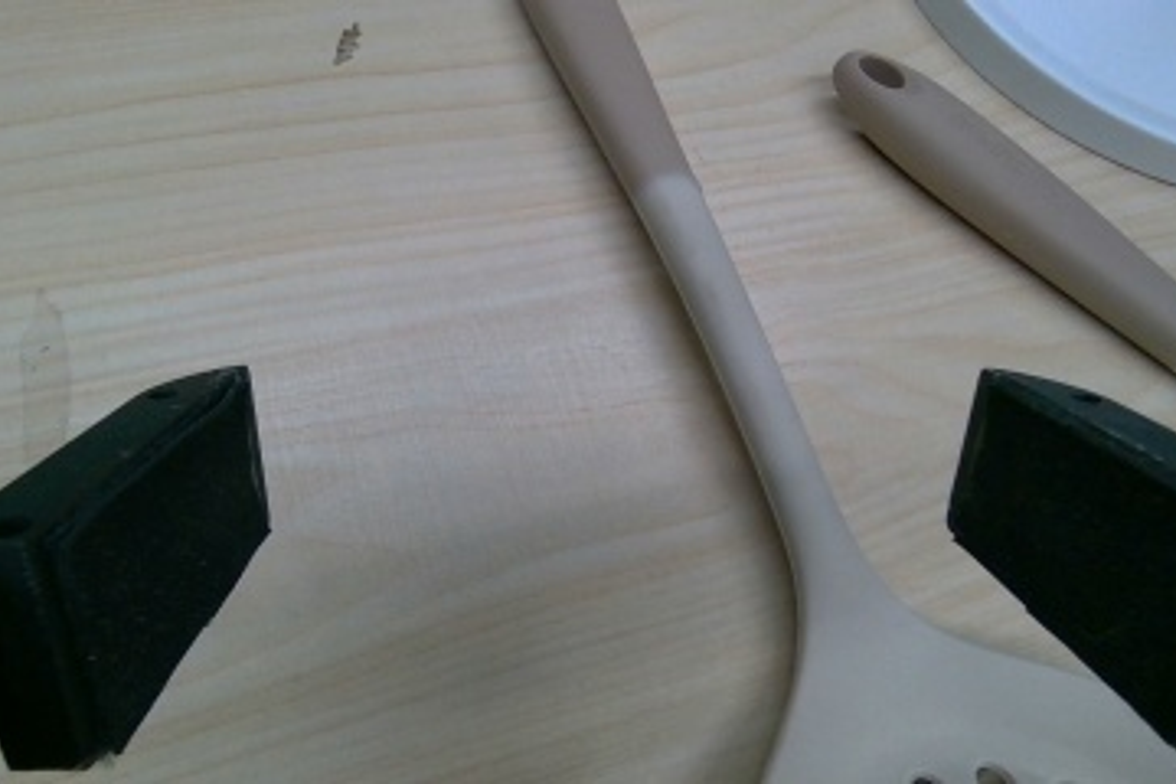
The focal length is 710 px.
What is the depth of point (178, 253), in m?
0.171
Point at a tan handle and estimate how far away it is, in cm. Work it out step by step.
Location: (932, 135)
Edges: (1001, 243), (1053, 176)
Size in the image = √((1053 − 1001)² + (243 − 176)²) = 85 px
True size ≈ 2.1 cm
Distance from the camera = focal length × true size / size in the image = 710 × 2.1 / 85 = 17.5 cm
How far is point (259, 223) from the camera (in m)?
0.176
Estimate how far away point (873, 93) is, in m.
0.190
